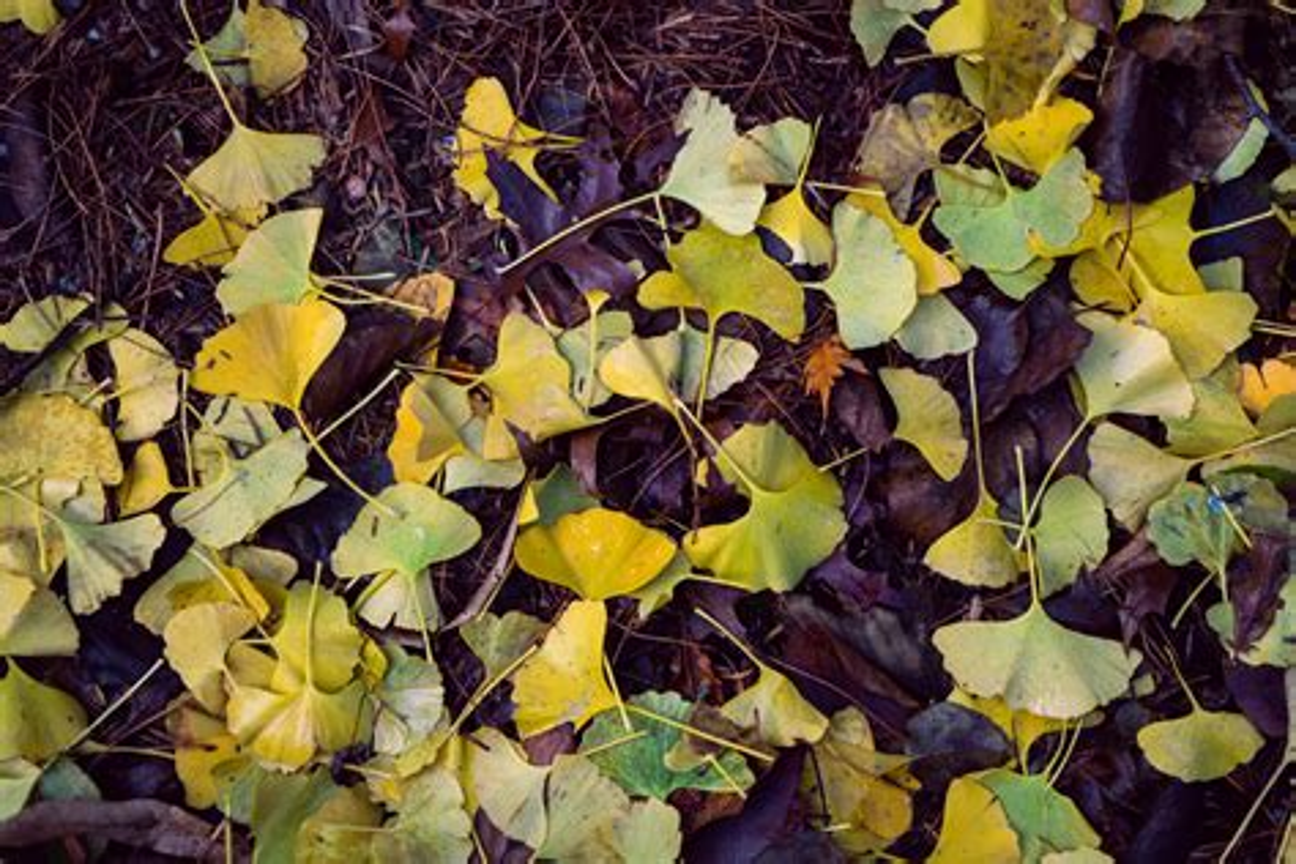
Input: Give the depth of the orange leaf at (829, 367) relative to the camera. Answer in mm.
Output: About 776 mm
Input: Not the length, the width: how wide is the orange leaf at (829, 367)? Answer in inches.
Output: About 0.8 in
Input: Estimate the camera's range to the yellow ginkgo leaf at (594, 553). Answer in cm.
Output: About 75.9 cm
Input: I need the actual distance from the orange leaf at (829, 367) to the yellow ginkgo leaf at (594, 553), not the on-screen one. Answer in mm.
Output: About 108 mm
